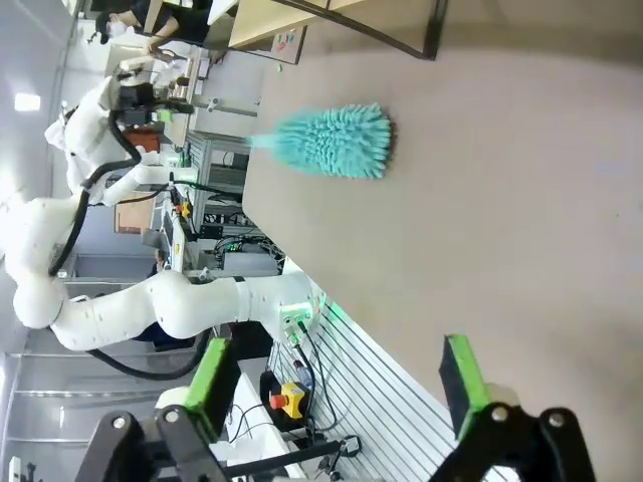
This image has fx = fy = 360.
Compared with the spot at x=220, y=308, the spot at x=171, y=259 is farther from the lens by 143 cm.
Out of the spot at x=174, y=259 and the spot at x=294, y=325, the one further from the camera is the spot at x=174, y=259.
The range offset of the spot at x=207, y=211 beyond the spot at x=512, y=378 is 186 cm.
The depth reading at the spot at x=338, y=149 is 56 cm.
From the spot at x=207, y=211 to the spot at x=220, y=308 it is 150 cm.
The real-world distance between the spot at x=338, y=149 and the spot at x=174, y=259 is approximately 192 cm.
